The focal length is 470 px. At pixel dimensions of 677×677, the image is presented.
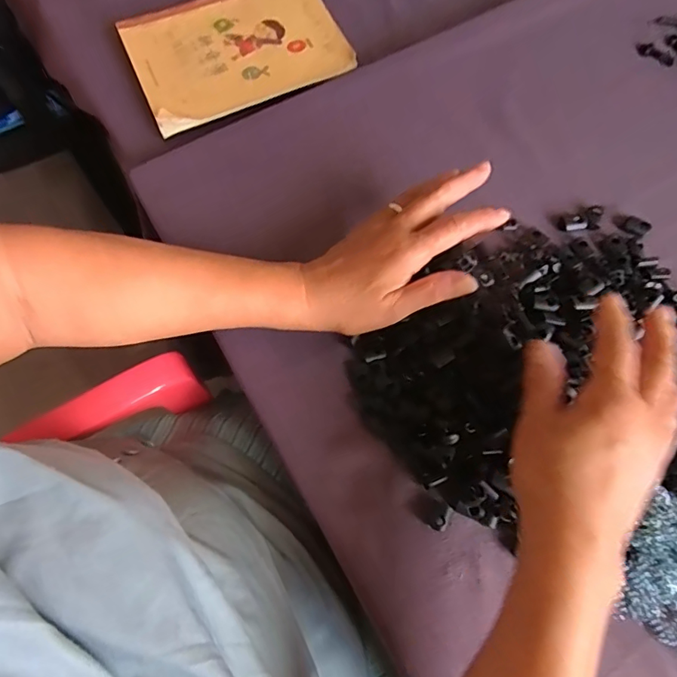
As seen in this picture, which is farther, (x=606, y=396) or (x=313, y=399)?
(x=313, y=399)

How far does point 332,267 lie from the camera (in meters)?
0.367

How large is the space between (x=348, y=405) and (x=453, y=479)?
96 millimetres

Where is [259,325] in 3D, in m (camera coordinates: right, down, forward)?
(-0.063, -0.008, 0.365)

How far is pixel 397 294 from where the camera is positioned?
35.5cm

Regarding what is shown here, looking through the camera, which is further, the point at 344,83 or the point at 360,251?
the point at 344,83

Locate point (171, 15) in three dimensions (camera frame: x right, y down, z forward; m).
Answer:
(-0.182, -0.337, 0.533)

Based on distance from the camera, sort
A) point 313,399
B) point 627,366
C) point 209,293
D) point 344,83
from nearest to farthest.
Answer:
point 627,366
point 209,293
point 313,399
point 344,83

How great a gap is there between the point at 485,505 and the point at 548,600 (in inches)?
3.85

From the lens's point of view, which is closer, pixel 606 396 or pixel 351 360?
pixel 606 396

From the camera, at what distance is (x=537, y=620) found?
25.3 cm

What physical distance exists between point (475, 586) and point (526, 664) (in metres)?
0.095

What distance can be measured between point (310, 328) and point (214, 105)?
0.893 feet

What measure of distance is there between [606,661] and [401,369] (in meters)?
0.252

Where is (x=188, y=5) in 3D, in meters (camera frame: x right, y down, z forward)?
(-0.166, -0.351, 0.542)

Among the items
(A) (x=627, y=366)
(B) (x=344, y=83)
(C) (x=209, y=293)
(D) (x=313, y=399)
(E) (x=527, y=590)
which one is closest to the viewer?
(E) (x=527, y=590)

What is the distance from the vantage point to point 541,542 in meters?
0.270

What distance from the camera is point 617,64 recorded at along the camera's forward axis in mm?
547

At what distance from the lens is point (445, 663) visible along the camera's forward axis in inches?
12.54

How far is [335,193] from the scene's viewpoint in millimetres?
457

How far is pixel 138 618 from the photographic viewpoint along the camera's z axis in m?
0.192

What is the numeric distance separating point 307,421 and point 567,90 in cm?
41.0

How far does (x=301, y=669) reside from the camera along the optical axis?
0.293 m
